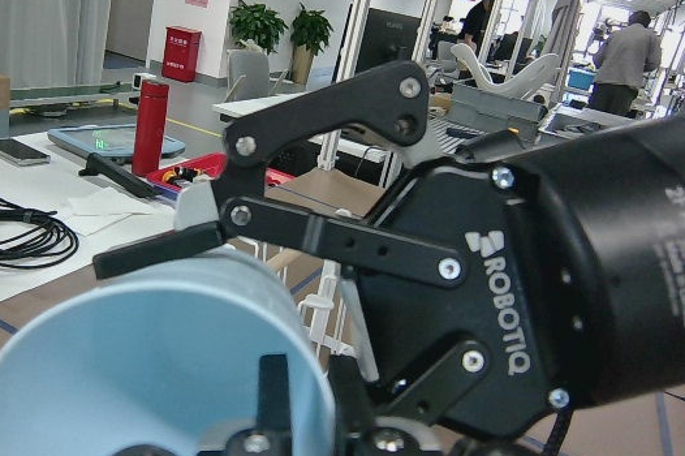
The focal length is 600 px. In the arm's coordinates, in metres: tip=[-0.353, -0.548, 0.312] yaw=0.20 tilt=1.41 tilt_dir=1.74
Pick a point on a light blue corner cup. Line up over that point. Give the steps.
Light blue corner cup: pixel (145, 360)
Where the gripper would land: (318, 391)
Gap right in the picture ≈ -0.051 m
Gap up in the picture ≈ 0.040 m
Picture right, in the arm's axes = (cos(yaw), sin(yaw)) = (cos(0.20), sin(0.20)) = (0.980, 0.199)
Picture up, in the arm's axes = (-sin(yaw), cos(yaw)) = (-0.199, 0.980)
Move = gap right × picture right + gap up × picture up = -0.051 × (0.980, 0.199) + 0.040 × (-0.199, 0.980) = (-0.058, 0.029) m
Target = tip + move = (-0.353, -0.548) + (-0.058, 0.029) = (-0.411, -0.519) m
Distance to move = √((-0.058)² + 0.029²) = 0.065 m
Lined up before moving (within 0.02 m)? 0.065 ≥ 0.02, so no
